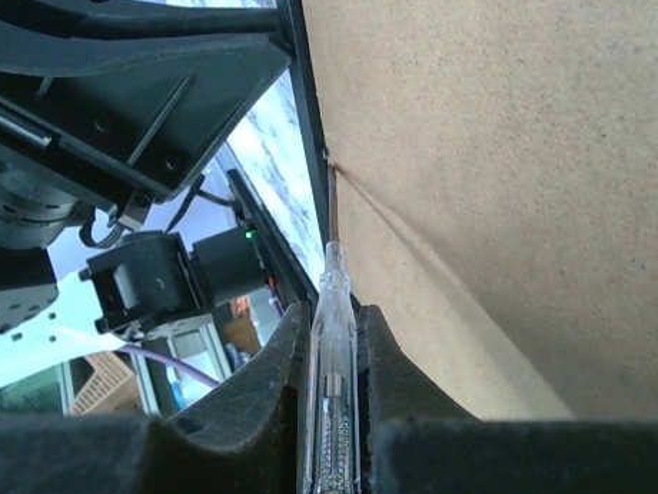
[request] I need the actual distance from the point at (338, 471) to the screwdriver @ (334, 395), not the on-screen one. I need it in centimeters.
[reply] roughly 1.7 cm
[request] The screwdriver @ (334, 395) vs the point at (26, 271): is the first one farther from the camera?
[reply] no
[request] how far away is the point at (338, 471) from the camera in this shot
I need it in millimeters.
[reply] roughly 98 mm
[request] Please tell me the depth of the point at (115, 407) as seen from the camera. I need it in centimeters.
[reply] roughly 257.0 cm
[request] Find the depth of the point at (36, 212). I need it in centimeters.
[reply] roughly 27.3 cm
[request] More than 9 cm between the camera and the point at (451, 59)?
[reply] yes
